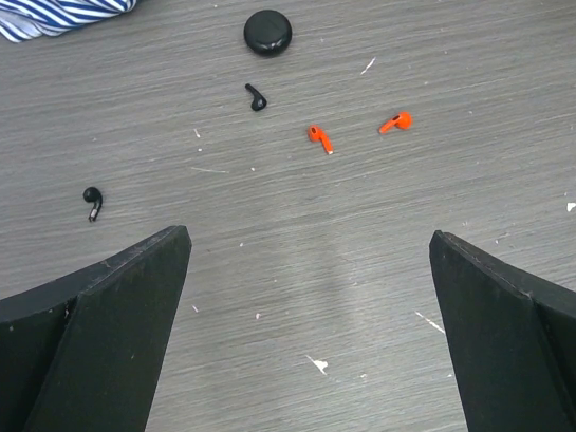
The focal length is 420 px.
In the left-right direction, the glossy black puck at 267,30 is displaced from the claw by 45mm left.
Laterally, the thin white scratch at 417,314 lies away from the gripper tips by 95mm right.
The fingertips would draw even with the glossy black puck at 267,30 after a forward move of 302mm.
